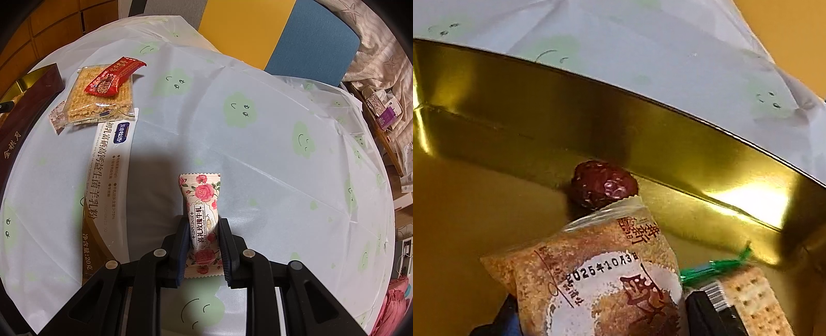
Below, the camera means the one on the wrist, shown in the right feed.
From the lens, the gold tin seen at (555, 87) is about 15.4cm away.
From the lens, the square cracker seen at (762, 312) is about 12.8cm away.
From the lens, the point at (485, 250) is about 14.0cm away.
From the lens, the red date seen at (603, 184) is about 15.4cm away.
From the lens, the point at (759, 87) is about 28.7cm away.
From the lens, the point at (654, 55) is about 26.6cm away.
